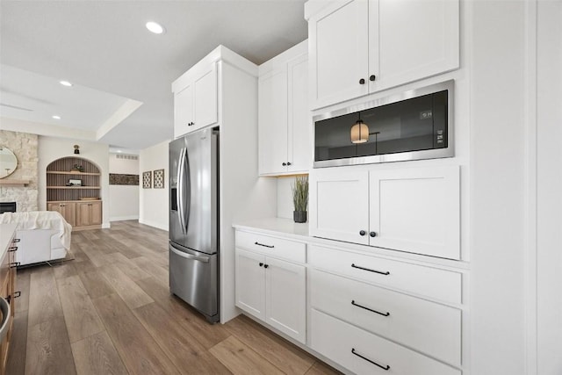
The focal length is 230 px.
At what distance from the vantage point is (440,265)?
3.70ft

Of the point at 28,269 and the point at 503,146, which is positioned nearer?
the point at 503,146

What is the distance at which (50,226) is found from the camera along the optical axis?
3.65 metres

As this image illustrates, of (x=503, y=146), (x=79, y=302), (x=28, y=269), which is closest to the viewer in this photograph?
(x=503, y=146)

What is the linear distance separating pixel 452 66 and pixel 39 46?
359 centimetres

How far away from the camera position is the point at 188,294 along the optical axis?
232cm

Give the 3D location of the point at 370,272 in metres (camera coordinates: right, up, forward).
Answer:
(0.52, -0.49, 1.36)

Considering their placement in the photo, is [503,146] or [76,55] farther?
[76,55]

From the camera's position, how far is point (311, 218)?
1665 millimetres

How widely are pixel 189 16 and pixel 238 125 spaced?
955 mm

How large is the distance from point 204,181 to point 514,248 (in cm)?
204

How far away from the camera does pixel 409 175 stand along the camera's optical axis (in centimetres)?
124

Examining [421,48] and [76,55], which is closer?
[421,48]

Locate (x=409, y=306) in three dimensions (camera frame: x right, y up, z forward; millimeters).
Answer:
(669, -621, 1218)

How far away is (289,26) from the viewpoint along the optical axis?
2.09 metres

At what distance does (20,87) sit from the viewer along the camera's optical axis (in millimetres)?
3719

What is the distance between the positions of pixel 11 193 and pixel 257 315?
729cm

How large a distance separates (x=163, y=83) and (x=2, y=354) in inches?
120

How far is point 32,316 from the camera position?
221 cm

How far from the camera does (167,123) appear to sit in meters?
5.10

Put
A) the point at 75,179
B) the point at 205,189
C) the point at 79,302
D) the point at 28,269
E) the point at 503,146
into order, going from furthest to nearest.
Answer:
the point at 75,179
the point at 28,269
the point at 79,302
the point at 205,189
the point at 503,146

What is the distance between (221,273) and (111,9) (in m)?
2.37

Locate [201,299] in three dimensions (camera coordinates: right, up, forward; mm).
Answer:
(-737, -1042, 2172)
